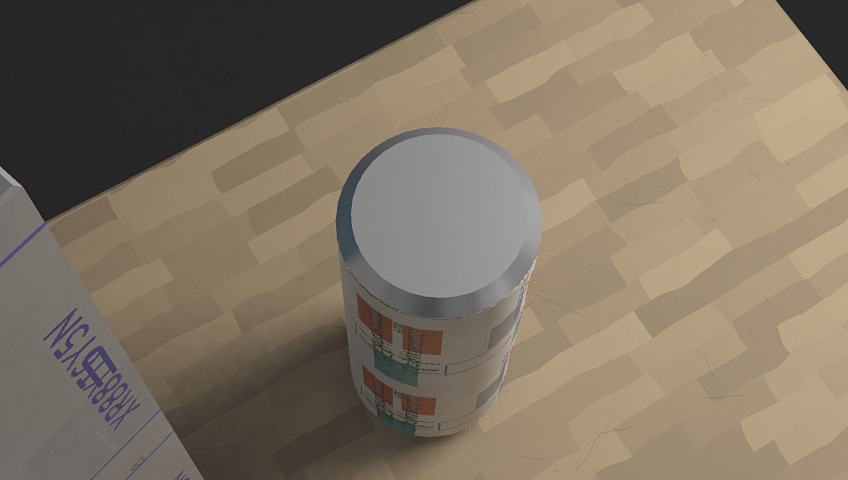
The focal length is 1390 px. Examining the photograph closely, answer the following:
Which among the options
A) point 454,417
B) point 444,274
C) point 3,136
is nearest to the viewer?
point 444,274

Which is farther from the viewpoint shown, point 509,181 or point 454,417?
point 454,417

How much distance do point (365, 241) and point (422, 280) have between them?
0.018 metres

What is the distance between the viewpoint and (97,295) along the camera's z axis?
0.485m

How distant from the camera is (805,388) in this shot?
0.477 metres

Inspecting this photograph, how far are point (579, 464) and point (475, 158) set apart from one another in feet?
0.489

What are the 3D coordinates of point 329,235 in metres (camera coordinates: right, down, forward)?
(-0.034, -0.002, 0.495)

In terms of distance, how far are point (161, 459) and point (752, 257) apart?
0.259 metres

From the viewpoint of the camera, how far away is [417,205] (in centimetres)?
35.4

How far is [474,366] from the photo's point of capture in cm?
39.6

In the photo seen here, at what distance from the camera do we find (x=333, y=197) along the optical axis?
0.500 m

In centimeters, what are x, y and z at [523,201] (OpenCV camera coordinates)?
(2.5, -1.0, 35.5)

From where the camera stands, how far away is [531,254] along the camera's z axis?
0.353m

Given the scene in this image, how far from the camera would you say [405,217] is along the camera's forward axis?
1.158 ft

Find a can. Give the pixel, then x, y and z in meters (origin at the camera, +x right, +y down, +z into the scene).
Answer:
(435, 275), at (0.003, 0.009, 0.347)

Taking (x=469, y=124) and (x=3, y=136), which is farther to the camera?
(x=3, y=136)

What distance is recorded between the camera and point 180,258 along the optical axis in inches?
19.32

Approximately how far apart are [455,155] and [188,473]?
104 millimetres
